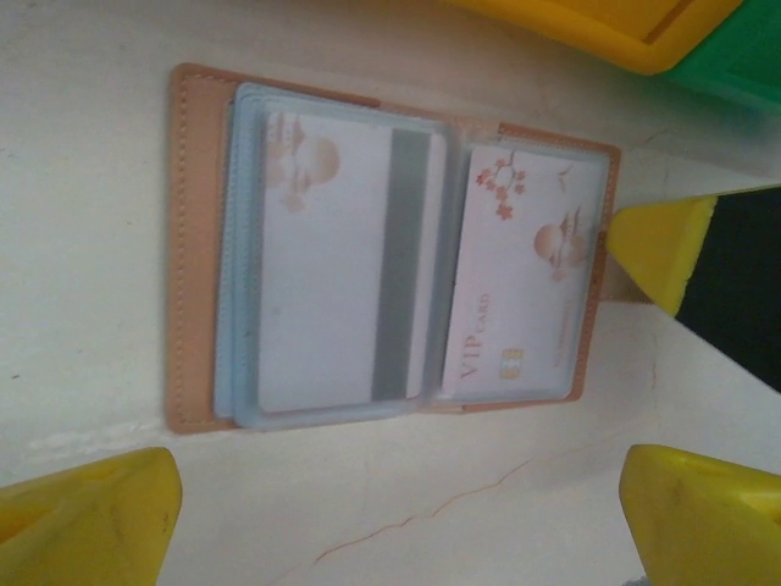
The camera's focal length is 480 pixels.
Estimate the camera's range to the card holder at (195, 244).
A) 28.0 cm
B) 58.7 cm
C) 6.3 cm
D) 13.3 cm
-> D
Can u tell how long the blossom-print card marked VIP at (525, 281) is
A) 9.2 cm
B) 4.3 cm
C) 19.8 cm
-> A
For the log: distance between the blossom-print card marked VIP at (525, 281) and the card holder at (195, 244)?
A) 5.3 cm
B) 11.0 cm
-> B
